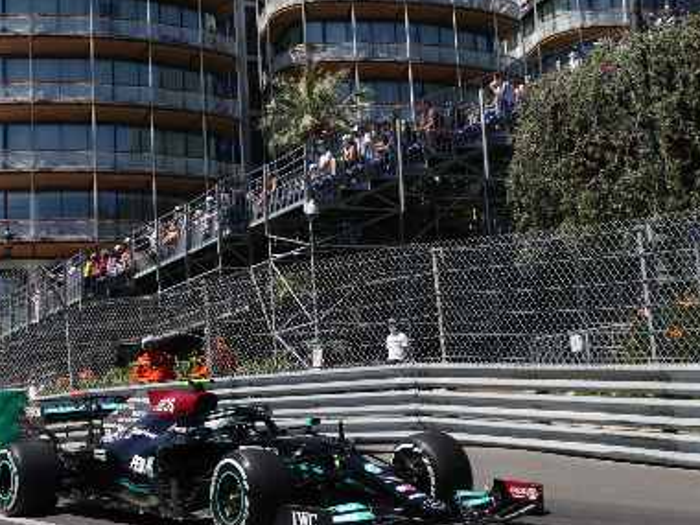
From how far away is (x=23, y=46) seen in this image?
4631 cm

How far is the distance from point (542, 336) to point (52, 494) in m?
6.27

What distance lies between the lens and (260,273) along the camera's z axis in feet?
54.9

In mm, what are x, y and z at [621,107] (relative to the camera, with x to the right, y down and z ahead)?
(4787, -2751, 20067)

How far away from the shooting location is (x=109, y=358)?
20.4 meters

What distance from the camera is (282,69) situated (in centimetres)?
5215

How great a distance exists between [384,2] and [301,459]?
4663 centimetres

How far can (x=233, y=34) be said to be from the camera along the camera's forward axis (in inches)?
2086

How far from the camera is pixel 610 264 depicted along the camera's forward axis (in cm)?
1212

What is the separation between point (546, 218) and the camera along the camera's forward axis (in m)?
21.6

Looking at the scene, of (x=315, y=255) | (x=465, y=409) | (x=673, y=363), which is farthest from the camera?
(x=315, y=255)

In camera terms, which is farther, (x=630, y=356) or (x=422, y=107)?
(x=422, y=107)

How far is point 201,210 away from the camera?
31633 mm

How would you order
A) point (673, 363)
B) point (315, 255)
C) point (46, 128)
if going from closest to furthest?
1. point (673, 363)
2. point (315, 255)
3. point (46, 128)

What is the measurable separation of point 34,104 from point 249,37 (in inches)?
600

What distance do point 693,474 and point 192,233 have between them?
2190 centimetres

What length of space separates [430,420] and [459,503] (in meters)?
7.05

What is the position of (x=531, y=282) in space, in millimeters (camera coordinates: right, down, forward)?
(2104, 237, 13098)

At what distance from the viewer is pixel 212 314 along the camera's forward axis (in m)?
17.3

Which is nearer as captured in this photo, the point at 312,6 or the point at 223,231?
the point at 223,231

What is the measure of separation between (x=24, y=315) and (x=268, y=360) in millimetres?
10353

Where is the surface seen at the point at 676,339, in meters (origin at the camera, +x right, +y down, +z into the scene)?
(3.33, 0.79, 11.66)

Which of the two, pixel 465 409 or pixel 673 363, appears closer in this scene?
pixel 673 363
